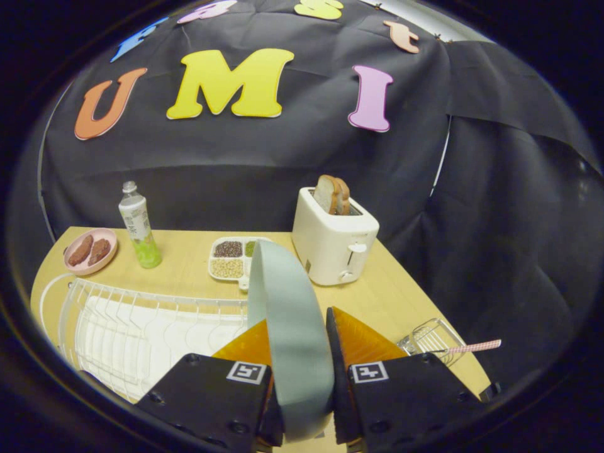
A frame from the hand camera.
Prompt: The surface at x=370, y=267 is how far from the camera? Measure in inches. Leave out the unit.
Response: 20.3

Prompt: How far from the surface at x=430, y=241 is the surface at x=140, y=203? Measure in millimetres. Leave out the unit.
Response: 1034

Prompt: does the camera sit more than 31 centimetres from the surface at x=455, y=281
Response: Yes.

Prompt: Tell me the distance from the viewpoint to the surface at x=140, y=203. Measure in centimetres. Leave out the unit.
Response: 31.1

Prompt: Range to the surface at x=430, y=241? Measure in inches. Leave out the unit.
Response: 30.9

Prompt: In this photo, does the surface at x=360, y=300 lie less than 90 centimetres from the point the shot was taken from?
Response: Yes.

